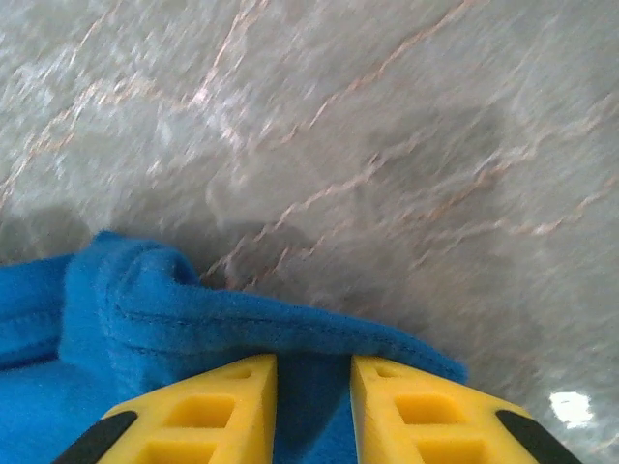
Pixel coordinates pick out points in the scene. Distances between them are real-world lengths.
<question>What's the straight distance from pixel 1,142 over to pixel 388,193?</question>
<answer>0.122 m.</answer>
<question>pixel 1,142 further from lens than pixel 543,267
(Y/N)</question>
<answer>Y.</answer>
<question>What's farther from the viewpoint: pixel 529,441 or pixel 471,43?</question>
<answer>Pixel 471,43.</answer>
<question>I want to know how far pixel 172,362 is from the camera.</question>
<answer>0.085 m.</answer>
<question>Along the viewing direction, how far away is pixel 200,231?</question>
<answer>0.103 m.</answer>
<question>Could you estimate how far pixel 388,193 is from the camera?</question>
<answer>0.088 m.</answer>
<question>What's the 3D distance pixel 529,441 to pixel 471,43?</question>
<answer>0.074 m.</answer>
<question>distance pixel 543,267 and pixel 172,362</question>
<answer>0.085 m.</answer>
